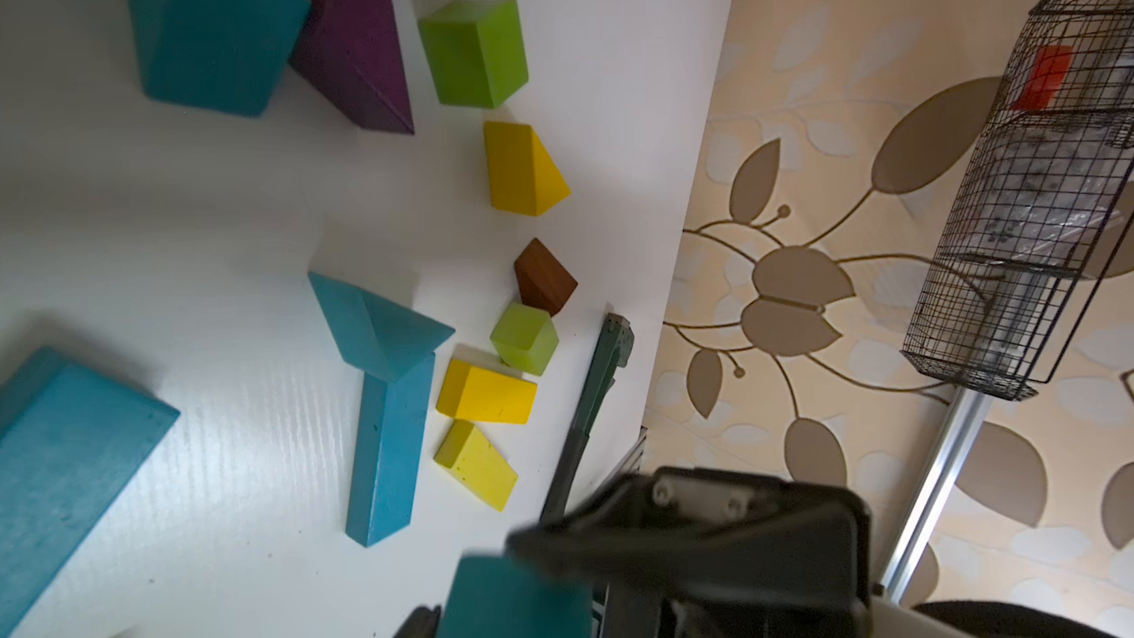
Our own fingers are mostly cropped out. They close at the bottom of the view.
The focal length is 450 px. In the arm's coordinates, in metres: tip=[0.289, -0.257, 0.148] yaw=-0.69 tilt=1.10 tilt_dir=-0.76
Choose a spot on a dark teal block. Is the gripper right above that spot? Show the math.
Dark teal block: at (34, 470)
Where the gripper would land: (195, 440)
Gap right in the image ≈ -0.035 m
Gap up in the image ≈ 0.022 m (as if seen from straight overhead; perspective puts the point's pixel below the landing spot)
Image right, in the arm's axes = (cos(yaw), sin(yaw)) = (cos(-0.69), sin(-0.69)) = (0.771, -0.637)
Image up, in the arm's axes = (-sin(yaw), cos(yaw)) = (0.637, 0.771)
Move = gap right × image right + gap up × image up = -0.035 × (0.771, -0.637) + 0.022 × (0.637, 0.771) = (-0.013, 0.039) m
Goal = tip + move = (0.289, -0.257) + (-0.013, 0.039) = (0.276, -0.218) m
Distance to move = √((-0.013)² + 0.039²) = 0.041 m
Lined up (within 0.02 m)? 0.041 ≥ 0.02, so no
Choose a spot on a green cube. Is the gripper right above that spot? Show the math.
Green cube: at (472, 37)
Where the gripper would land: (195, 440)
Gap right in the image ≈ 0.123 m
Gap up in the image ≈ 0.110 m
Image right, in the arm's axes = (cos(yaw), sin(yaw)) = (cos(-0.69), sin(-0.69)) = (0.771, -0.637)
Image up, in the arm's axes = (-sin(yaw), cos(yaw)) = (0.637, 0.771)
Move = gap right × image right + gap up × image up = 0.123 × (0.771, -0.637) + 0.110 × (0.637, 0.771) = (0.165, 0.006) m
Goal = tip + move = (0.289, -0.257) + (0.165, 0.006) = (0.454, -0.251) m
Distance to move = √(0.165² + 0.006²) = 0.165 m
Lined up (within 0.02 m)? 0.165 ≥ 0.02, so no
